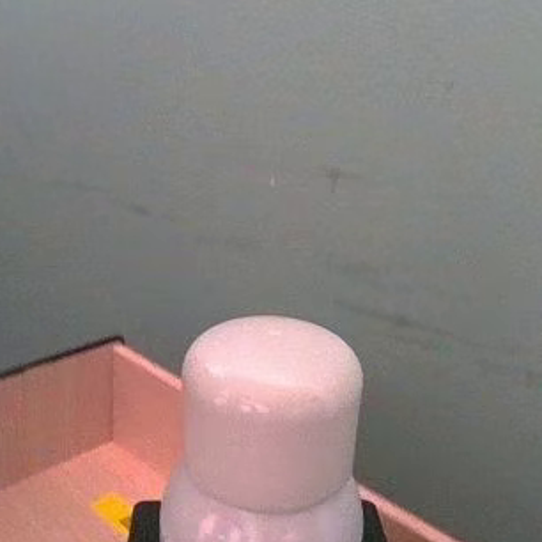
Is the breadth of the cap @ column 273, row 404 smaller than 7 centimetres? Format: JSON
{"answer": true}
